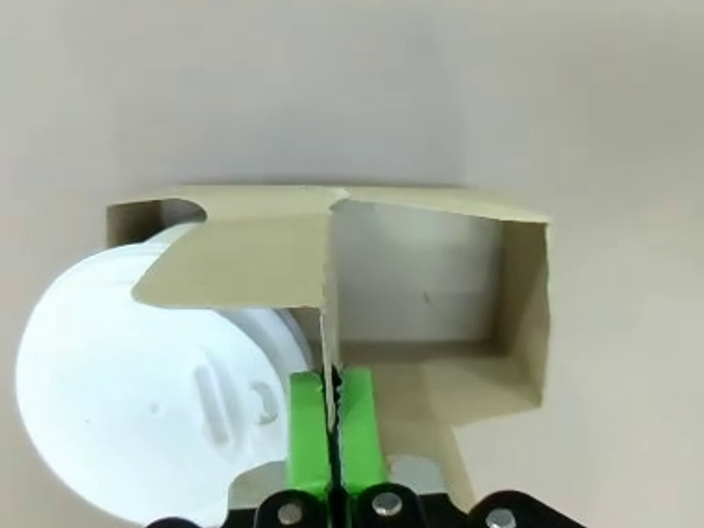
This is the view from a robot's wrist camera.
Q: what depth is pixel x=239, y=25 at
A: ~14.9 in
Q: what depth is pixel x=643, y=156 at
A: ~15.9 in
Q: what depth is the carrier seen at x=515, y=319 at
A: ~15.6 in
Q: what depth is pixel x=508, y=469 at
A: ~16.8 in
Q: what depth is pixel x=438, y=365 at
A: ~15.5 in
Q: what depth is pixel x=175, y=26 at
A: ~14.8 in
